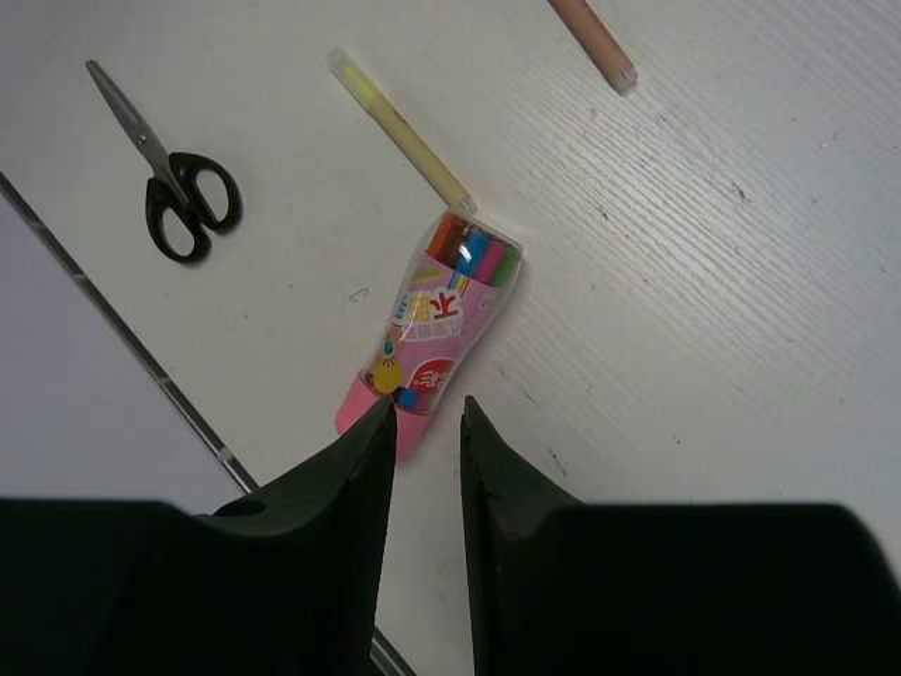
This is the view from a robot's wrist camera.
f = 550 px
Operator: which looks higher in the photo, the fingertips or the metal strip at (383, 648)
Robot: the fingertips
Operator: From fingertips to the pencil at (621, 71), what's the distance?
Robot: 203mm
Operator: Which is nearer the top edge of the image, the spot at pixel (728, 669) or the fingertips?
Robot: the fingertips
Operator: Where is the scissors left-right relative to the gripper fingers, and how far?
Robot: 164mm left
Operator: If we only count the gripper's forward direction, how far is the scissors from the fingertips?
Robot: 203mm
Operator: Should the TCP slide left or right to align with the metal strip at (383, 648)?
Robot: left
